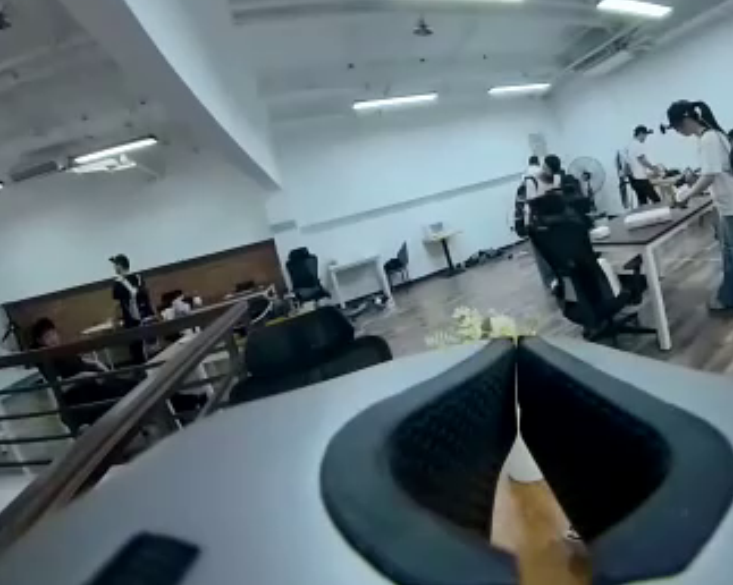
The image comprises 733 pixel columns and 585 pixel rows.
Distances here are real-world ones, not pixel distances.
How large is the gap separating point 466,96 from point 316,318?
18.985 ft

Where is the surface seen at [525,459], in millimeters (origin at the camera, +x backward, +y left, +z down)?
(-575, -251, 312)

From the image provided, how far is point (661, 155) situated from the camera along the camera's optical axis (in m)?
3.709

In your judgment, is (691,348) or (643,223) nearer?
(691,348)

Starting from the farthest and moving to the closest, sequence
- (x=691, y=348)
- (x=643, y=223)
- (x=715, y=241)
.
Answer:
(x=715, y=241) > (x=643, y=223) > (x=691, y=348)

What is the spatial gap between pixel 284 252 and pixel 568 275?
4890 mm

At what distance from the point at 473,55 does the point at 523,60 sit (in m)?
1.118

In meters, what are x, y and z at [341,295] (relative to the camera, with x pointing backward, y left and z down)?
(-6.142, 0.415, 0.058)

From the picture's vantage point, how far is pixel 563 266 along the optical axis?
6.082 feet

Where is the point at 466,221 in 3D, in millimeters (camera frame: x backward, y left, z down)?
(-6175, -1812, -1290)

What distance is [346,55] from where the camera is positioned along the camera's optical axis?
155.42 inches

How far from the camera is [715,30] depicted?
1.976 meters

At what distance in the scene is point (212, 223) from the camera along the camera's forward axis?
5763mm

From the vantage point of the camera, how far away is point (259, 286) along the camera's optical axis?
609.2 cm

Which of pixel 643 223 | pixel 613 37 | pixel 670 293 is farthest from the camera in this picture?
pixel 613 37

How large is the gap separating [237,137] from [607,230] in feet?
9.756

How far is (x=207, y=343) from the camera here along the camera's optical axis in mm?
1552

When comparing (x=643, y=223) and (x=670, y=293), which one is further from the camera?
(x=670, y=293)

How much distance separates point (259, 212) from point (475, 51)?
434.8cm

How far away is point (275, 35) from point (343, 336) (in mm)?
3656

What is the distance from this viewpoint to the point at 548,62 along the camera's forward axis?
14.745 feet

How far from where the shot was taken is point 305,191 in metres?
5.808

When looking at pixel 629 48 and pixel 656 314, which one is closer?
pixel 656 314
